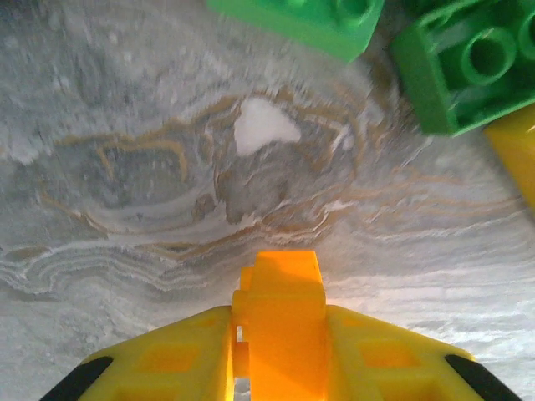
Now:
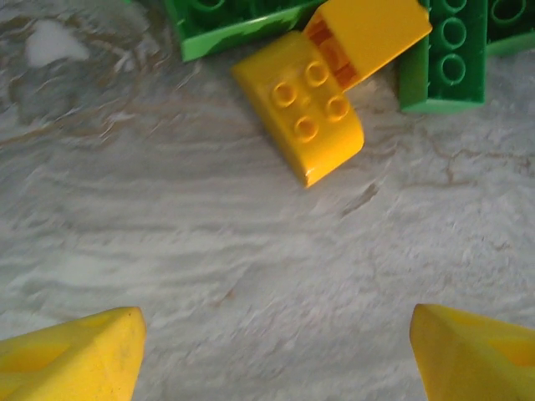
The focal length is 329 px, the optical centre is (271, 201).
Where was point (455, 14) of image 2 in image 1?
out of view
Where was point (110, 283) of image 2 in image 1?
hidden
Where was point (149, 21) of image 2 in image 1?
[372, 83]
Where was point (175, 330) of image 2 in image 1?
out of view
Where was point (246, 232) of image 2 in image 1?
[471, 329]
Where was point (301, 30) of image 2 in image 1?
out of view
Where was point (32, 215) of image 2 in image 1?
hidden
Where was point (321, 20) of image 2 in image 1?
out of view
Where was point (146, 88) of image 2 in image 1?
[367, 169]
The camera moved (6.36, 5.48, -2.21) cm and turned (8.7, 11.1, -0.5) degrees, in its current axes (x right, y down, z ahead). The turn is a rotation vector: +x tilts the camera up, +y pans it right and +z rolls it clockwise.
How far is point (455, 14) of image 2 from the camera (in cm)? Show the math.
Match in image 1: out of view, so can't triangulate
Depth ≈ 14.7 cm
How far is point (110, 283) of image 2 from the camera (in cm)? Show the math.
Match in image 1: hidden, so can't triangulate
Depth ≈ 13.9 cm
